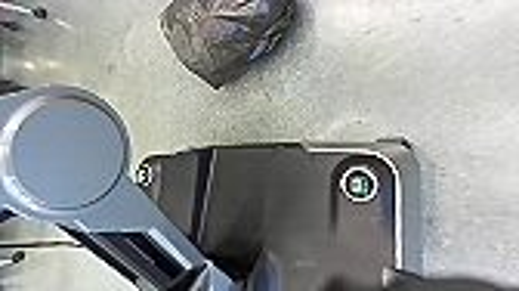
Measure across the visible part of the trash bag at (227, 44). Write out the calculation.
Physical span: about 27.6 cm
Edge pixels: (171, 44), (273, 44)
Span in pixels = 273 - 171 = 102 px
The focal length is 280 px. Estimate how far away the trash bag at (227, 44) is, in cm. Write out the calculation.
Depth = focal length * physical span / span in pixels = 280 * 27.6 / 102 = 75.8 cm
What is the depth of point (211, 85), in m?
0.87
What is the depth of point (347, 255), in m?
0.43
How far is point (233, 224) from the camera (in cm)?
59.4
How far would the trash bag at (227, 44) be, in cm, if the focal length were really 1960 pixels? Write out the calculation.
Depth = focal length * physical span / span in pixels = 1960 * 27.6 / 102 = 530.4 cm
